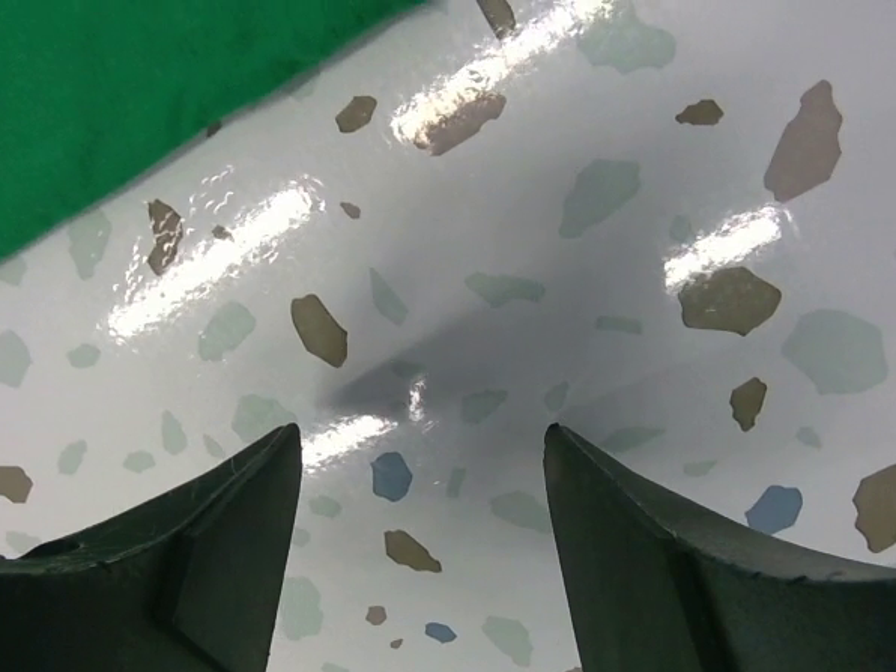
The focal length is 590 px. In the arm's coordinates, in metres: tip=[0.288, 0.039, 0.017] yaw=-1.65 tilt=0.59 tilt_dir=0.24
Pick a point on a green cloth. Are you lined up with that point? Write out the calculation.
Green cloth: at (62, 96)
Where the gripper would land: (428, 426)
Gap right in the image ≈ -0.087 m
Gap up in the image ≈ 0.081 m
Image right, in the arm's axes = (cos(yaw), sin(yaw)) = (cos(-1.65), sin(-1.65)) = (-0.079, -0.997)
Image up, in the arm's axes = (-sin(yaw), cos(yaw)) = (0.997, -0.079)
Move = gap right * image right + gap up * image up = -0.087 * (-0.079, -0.997) + 0.081 * (0.997, -0.079) = (0.088, 0.080) m
Goal = tip + move = (0.288, 0.039) + (0.088, 0.080) = (0.376, 0.119) m
Distance to move = sqrt(0.088^2 + 0.080^2) = 0.119 m
Lined up (within 0.02 m)? 0.119 >= 0.02, so no
